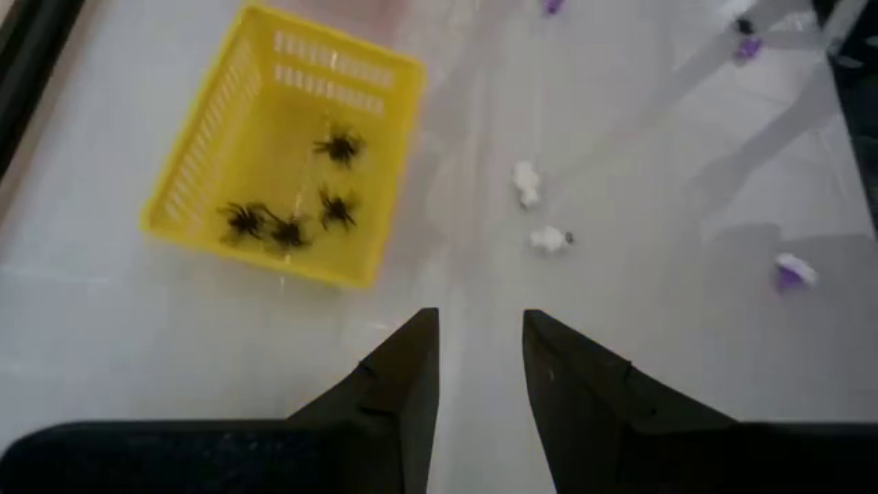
the small black spider @ (346, 144) side relative to gripper (left/right)	Left
fingertips → the yellow basket @ (303, 83)	0.253 metres
the small black spider @ (346, 144) camera depth	0.302 metres
EE vertical move in image to aim at the small black spider @ (346, 144)	Up
